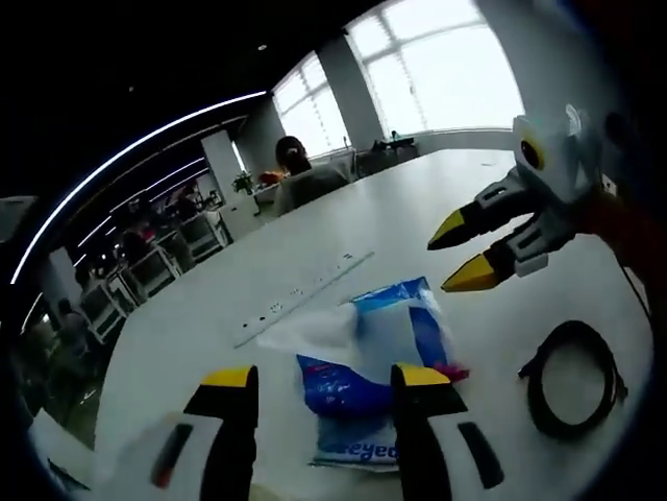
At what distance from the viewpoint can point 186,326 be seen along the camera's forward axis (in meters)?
0.41

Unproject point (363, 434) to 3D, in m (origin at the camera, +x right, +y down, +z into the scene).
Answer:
(0.027, 0.137, 0.139)

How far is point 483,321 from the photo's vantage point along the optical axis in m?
0.20

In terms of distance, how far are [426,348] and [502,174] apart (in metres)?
0.84

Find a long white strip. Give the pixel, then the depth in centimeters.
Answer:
[302, 296], 36.7 centimeters

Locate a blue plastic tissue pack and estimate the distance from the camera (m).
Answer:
(375, 361), 0.142 m

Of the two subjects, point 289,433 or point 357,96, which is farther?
point 357,96

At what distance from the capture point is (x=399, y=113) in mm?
2100

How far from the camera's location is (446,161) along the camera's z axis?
1.00 m

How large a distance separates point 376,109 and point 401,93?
44.0 cm

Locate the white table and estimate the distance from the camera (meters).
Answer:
[188,334], 0.374 meters

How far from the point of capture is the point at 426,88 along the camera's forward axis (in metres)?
1.61

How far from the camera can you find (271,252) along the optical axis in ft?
1.95

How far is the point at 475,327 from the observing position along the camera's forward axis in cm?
20.2

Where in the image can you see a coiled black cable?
(573,378)

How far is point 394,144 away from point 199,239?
265.0 centimetres

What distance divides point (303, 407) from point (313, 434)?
0.04 meters

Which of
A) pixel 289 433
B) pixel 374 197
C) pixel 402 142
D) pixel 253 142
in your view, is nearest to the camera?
pixel 289 433

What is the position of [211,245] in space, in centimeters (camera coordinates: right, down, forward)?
(-159.7, -25.6, 265.2)

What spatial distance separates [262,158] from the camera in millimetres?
5051

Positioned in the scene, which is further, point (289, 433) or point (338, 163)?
point (338, 163)

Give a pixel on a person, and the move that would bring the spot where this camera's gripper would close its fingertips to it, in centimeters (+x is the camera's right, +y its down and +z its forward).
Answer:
(298, 177), offset (-18.0, -55.6, 108.4)
